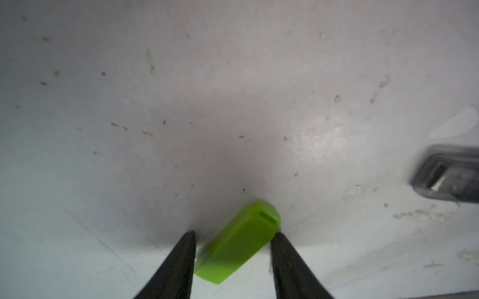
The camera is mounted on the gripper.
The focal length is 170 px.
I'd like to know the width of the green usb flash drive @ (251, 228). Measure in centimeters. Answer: 2.0 cm
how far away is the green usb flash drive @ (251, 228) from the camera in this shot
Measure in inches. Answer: 3.2 in
